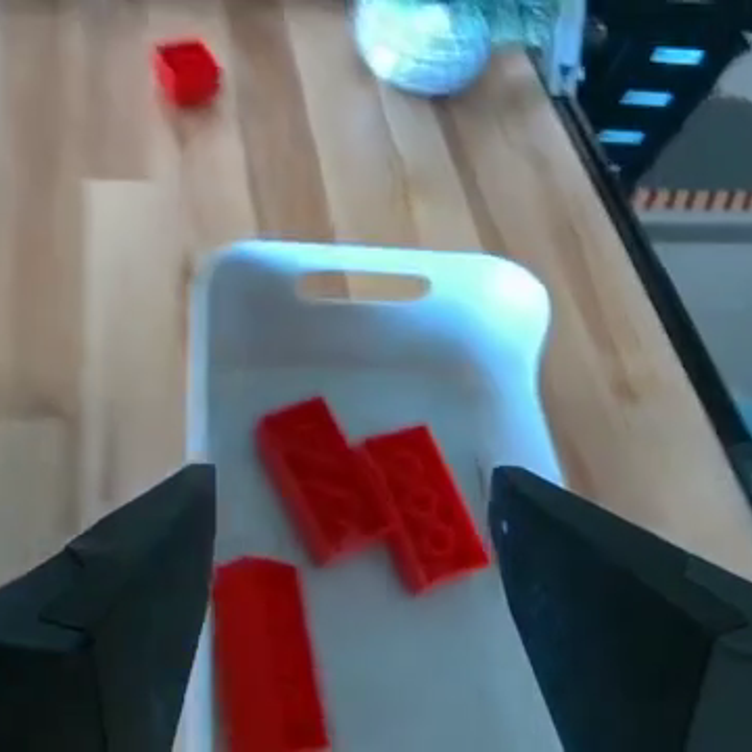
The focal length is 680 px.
Question: Is the red block located at column 264, row 648 sitting left or right of the fingertips?
Answer: left

Question: What's the depth of the red block located at column 264, row 648 in this frame?
Answer: 231 millimeters

